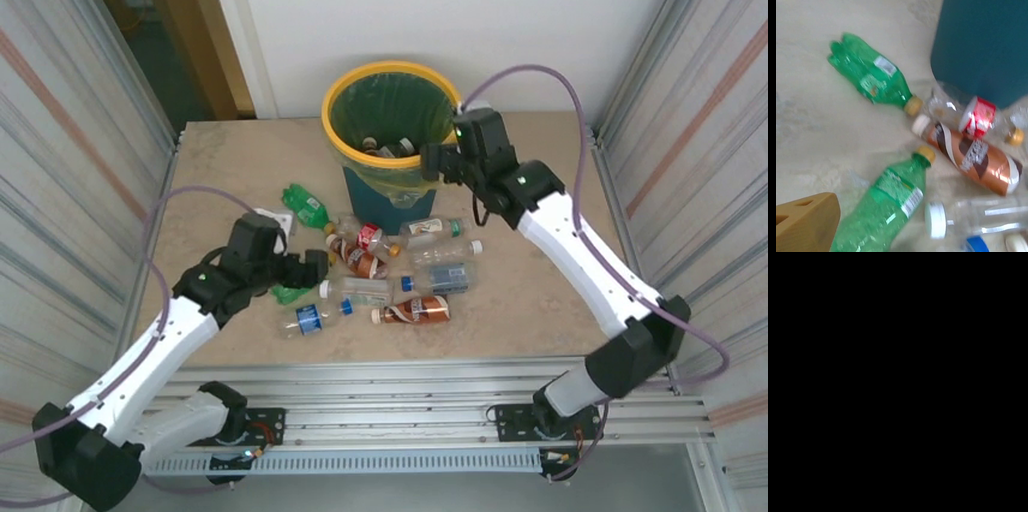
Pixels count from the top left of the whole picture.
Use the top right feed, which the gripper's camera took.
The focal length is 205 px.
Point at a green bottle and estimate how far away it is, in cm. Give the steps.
Pixel: (883, 207)
Edge pixels: (864, 194), (906, 222)
Size in the image = sqrt((906 - 864)^2 + (222 - 194)^2) = 50 px
True size ≈ 5.7 cm
Distance = focal length * true size / size in the image = 205 * 5.7 / 50 = 23.4 cm
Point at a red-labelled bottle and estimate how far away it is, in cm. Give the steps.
Pixel: (978, 116)
Edge pixels: (930, 98), (1023, 137)
Size in the image = sqrt((1023 - 930)^2 + (137 - 98)^2) = 101 px
True size ≈ 15.7 cm
Distance = focal length * true size / size in the image = 205 * 15.7 / 101 = 31.9 cm
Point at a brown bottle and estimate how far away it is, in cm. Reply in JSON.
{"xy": [978, 160], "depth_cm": 27.0}
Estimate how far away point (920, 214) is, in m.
0.278
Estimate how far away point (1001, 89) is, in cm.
29.5
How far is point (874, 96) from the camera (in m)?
0.308
